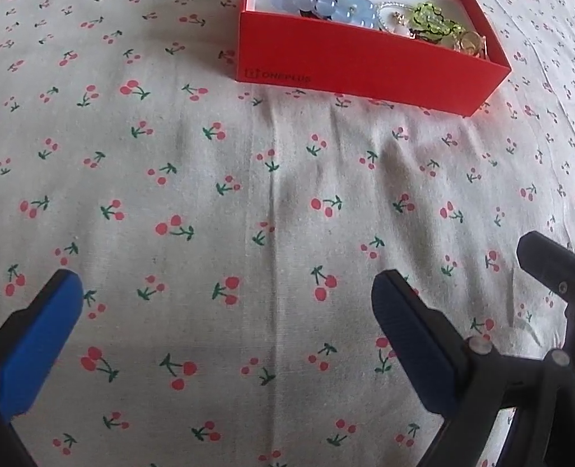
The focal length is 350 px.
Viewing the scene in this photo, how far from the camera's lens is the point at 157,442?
123mm

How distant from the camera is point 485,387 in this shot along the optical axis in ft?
0.201

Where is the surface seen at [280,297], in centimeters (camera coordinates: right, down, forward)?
(-0.2, 2.9, 15.6)

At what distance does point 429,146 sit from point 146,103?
0.174 metres

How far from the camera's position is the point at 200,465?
123 mm

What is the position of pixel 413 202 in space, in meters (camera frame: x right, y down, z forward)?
(0.072, -0.015, 0.186)

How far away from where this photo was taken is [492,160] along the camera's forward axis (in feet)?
0.670

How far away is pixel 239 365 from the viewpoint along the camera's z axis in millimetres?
140

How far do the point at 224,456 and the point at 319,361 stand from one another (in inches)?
2.34

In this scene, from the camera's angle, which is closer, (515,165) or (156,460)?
(156,460)

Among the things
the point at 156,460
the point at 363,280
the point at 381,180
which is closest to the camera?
the point at 156,460

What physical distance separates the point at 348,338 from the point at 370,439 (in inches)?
2.03

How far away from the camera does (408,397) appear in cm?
14.5

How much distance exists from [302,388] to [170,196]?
0.362ft

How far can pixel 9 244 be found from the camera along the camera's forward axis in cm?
13.6

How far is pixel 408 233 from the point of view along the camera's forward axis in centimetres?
18.1

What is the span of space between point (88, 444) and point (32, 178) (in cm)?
14.2

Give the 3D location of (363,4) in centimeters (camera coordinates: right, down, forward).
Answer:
(5.5, -14.0, 18.0)

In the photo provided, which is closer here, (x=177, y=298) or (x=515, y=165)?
(x=177, y=298)

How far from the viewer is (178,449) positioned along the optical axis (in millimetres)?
124

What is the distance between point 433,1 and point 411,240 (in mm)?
180

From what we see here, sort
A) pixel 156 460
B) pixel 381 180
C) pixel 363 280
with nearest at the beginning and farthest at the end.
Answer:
pixel 156 460
pixel 363 280
pixel 381 180

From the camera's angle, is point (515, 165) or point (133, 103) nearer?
point (133, 103)
